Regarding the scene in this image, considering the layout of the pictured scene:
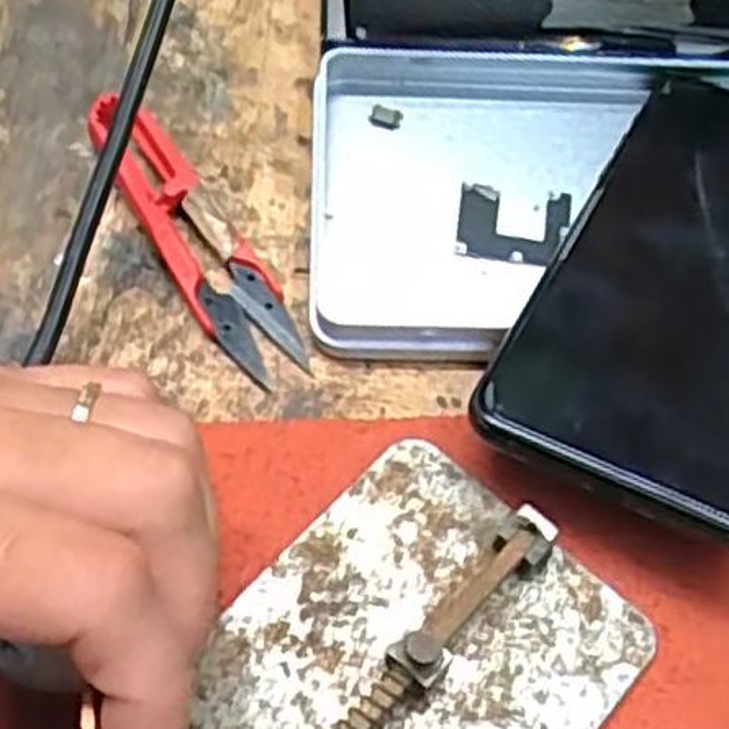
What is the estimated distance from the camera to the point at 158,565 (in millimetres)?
190

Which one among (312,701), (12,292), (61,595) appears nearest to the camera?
(61,595)

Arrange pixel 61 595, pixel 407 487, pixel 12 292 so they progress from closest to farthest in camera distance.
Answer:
pixel 61 595 < pixel 407 487 < pixel 12 292

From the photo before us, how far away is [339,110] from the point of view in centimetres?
32.5

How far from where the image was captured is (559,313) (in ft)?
0.88

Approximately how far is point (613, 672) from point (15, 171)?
0.711ft

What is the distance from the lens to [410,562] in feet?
0.81

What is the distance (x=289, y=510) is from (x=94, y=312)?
0.265ft

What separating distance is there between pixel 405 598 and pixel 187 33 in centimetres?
20.1

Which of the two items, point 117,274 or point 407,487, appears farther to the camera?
point 117,274

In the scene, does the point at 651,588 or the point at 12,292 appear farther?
the point at 12,292

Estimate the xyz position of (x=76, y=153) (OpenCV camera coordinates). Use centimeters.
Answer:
(-8.6, -6.3, 31.6)

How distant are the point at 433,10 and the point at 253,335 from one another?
11.4 cm

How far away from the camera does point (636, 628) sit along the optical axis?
24.0 cm

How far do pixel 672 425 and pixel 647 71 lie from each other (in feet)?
0.44

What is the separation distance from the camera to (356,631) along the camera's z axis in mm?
238

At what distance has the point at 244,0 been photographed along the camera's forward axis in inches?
13.82

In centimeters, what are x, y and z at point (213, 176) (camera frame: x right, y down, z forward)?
(-4.5, -5.6, 31.5)

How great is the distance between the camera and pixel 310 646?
0.772ft

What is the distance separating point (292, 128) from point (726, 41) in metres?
0.13

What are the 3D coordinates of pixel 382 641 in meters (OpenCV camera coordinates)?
(0.004, 0.064, 0.236)

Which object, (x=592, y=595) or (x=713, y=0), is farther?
(x=713, y=0)

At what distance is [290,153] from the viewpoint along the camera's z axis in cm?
32.0
